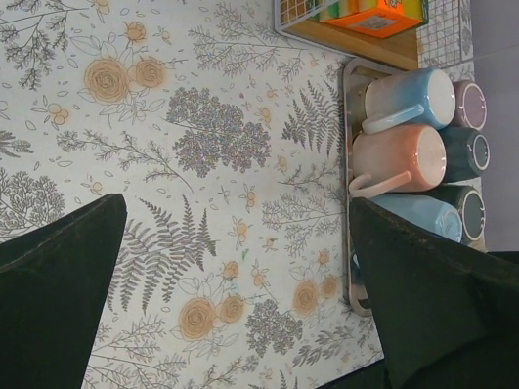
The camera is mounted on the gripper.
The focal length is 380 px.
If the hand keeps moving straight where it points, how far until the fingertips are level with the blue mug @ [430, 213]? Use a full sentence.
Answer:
To be level with the blue mug @ [430, 213], the gripper must still advance 5.9 inches.
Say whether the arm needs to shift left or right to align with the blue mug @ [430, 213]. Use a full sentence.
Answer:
To center on the blue mug @ [430, 213], the arm must translate right.
